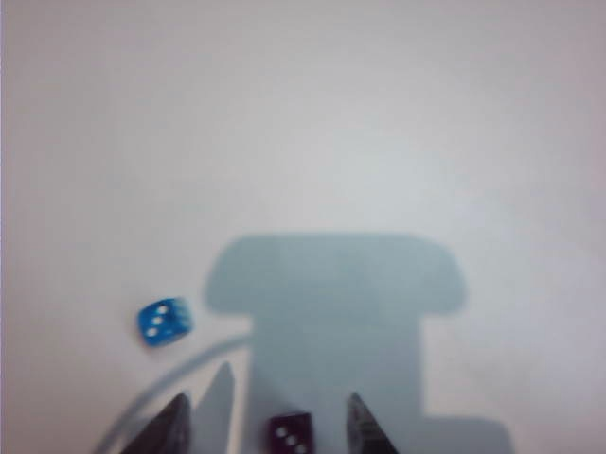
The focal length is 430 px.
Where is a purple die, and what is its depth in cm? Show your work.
Location: (291, 435)
Endpoints: (267, 433), (312, 433)
Size in pixels = 312 - 267 = 45 px
True size ≈ 1.3 cm
Distance = focal length × true size / size in pixels = 430 × 1.3 / 45 = 12.4 cm
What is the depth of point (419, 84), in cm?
16.7
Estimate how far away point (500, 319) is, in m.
0.14
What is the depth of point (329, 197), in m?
0.15
